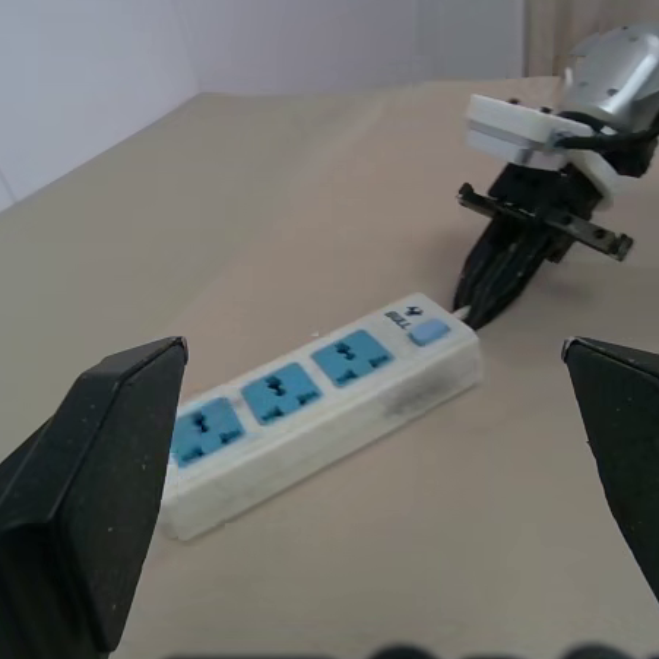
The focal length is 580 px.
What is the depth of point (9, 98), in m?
0.688
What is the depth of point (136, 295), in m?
0.456
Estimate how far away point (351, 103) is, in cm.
76.5
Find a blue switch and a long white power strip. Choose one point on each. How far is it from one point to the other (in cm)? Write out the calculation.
Blue switch: pixel (430, 330), depth ≈ 30.0 cm
Long white power strip: pixel (304, 411), depth ≈ 26.9 cm
Offset across the image ≈ 7.4 cm
Depth offset = 30.0 - 26.9 = 3.1 cm
Total distance = sqrt(offset across the image^2 + depth offset^2) = sqrt(7.4^2 + 3.1^2) = 8.0 cm
